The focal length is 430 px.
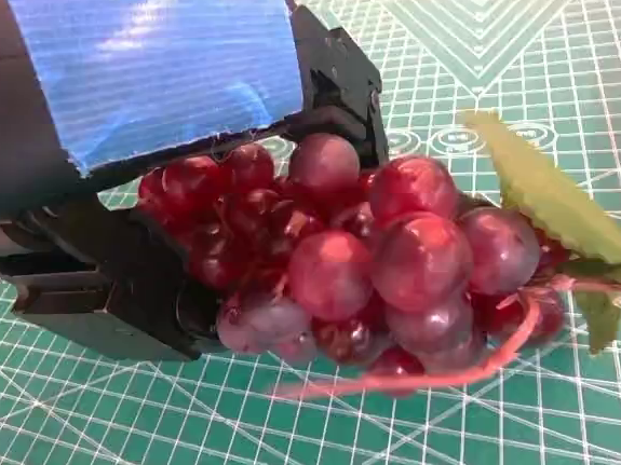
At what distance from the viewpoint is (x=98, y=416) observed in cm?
14.3

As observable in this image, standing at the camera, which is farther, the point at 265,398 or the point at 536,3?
the point at 536,3

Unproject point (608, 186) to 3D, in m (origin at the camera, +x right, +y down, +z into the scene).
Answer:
(0.101, -0.016, 0.142)

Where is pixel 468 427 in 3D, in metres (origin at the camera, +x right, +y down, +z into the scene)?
(0.041, 0.051, 0.110)

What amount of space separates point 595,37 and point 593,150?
0.254 feet

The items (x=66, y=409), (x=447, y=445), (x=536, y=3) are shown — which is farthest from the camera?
(x=536, y=3)

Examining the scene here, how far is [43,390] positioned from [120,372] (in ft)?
0.107

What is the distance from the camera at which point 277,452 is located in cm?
12.0

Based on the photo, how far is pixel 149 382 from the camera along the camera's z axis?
14.6 centimetres

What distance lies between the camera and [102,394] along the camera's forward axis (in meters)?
0.148

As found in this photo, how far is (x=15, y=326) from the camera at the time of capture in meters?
0.180

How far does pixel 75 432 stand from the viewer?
0.142 metres

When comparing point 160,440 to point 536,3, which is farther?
point 536,3

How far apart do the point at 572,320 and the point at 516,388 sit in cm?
2.6

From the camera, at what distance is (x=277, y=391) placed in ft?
0.430

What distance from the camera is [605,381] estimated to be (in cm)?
10.7

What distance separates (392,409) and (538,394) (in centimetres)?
3.8
